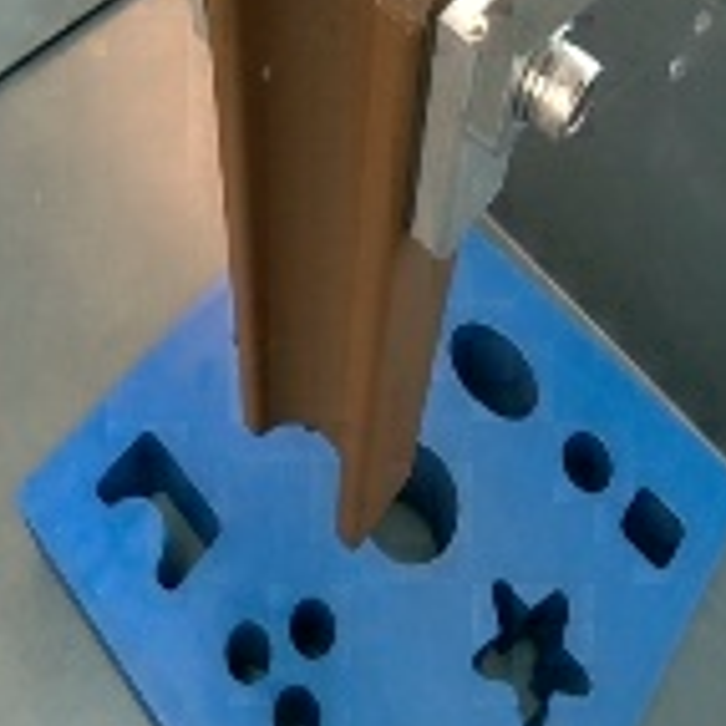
Prompt: please estimate depth for the spot at (637,337)
(a) 29 inches
(b) 17 inches
Response: b

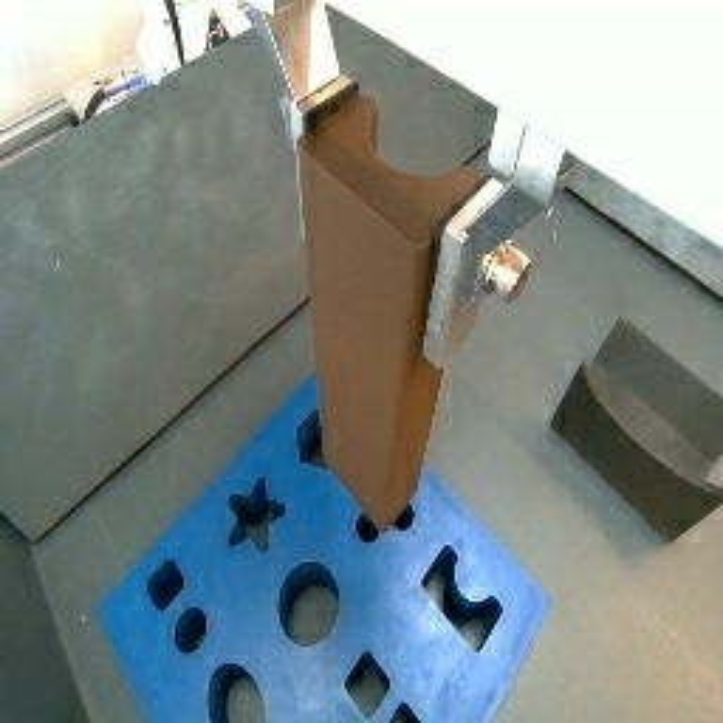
Prompt: please estimate depth for the spot at (309,244)
(a) 6 inches
(b) 1 inch
(c) 2 inches
(d) 3 inches
Response: a

